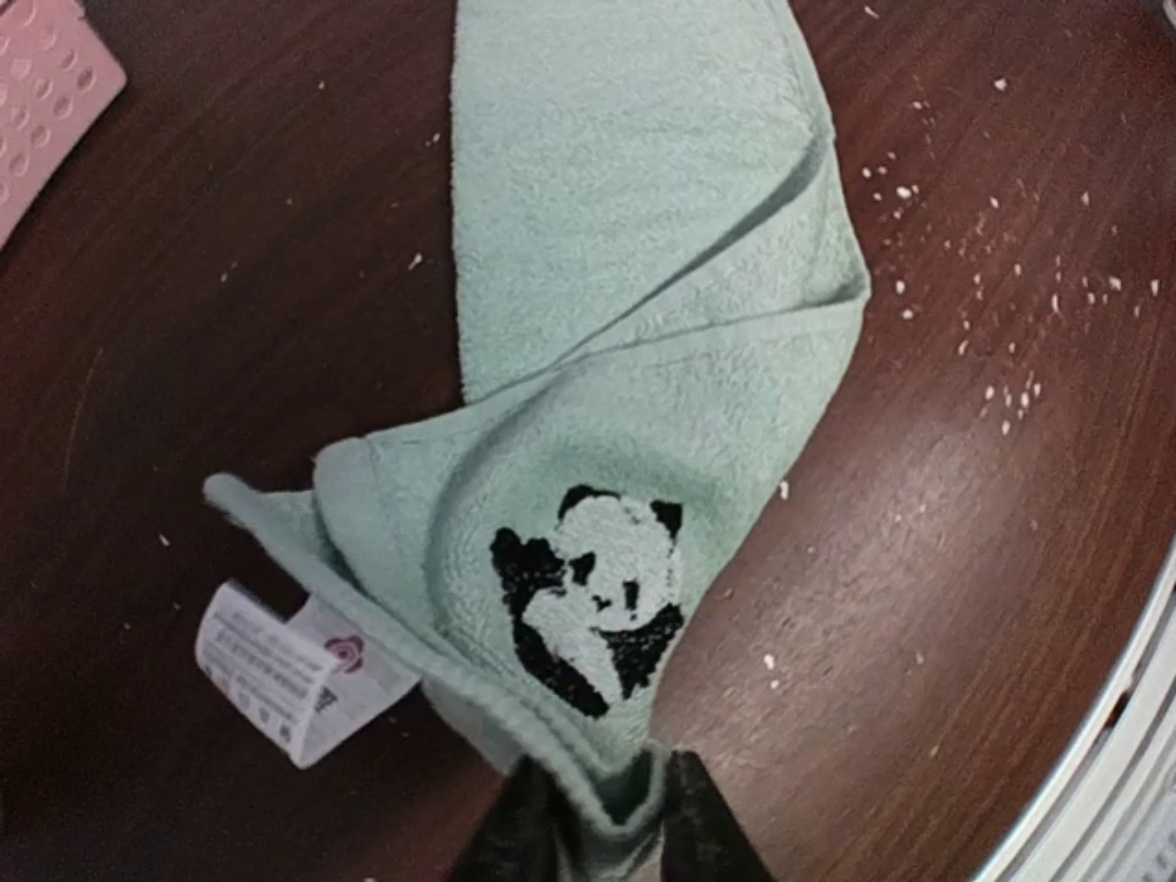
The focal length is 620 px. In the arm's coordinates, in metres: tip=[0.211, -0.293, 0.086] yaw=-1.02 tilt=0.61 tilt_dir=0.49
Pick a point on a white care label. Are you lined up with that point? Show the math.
White care label: pixel (324, 653)
Spot straight below the gripper: (609, 780)
Offset right in the image ≈ -0.068 m
Offset up in the image ≈ 0.012 m
Image right, in the arm's axes = (cos(yaw), sin(yaw)) = (cos(-1.02), sin(-1.02)) = (0.523, -0.852)
Image up, in the arm's axes = (-sin(yaw), cos(yaw)) = (0.852, 0.523)
Move = offset right × image right + offset up × image up = -0.068 × (0.523, -0.852) + 0.012 × (0.852, 0.523) = (-0.025, 0.064) m
Target = tip + move = (0.211, -0.293) + (-0.025, 0.064) = (0.186, -0.229) m
Length of the move = √((-0.025)² + 0.064²) = 0.069 m
Lined up (within 0.02 m)? 0.069 ≥ 0.02, so no
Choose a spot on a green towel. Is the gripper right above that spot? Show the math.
Green towel: pixel (664, 283)
Spot straight below the gripper: (609, 780)
Offset right in the image ≈ 0.019 m
Offset up in the image ≈ 0.119 m
Image right, in the arm's axes = (cos(yaw), sin(yaw)) = (cos(-1.02), sin(-1.02)) = (0.523, -0.852)
Image up, in the arm's axes = (-sin(yaw), cos(yaw)) = (0.852, 0.523)
Move = offset right × image right + offset up × image up = 0.019 × (0.523, -0.852) + 0.119 × (0.852, 0.523) = (0.111, 0.046) m
Target = tip + move = (0.211, -0.293) + (0.111, 0.046) = (0.322, -0.247) m
Length of the move = √(0.111² + 0.046²) = 0.120 m
Lined up (within 0.02 m)? 0.120 ≥ 0.02, so no
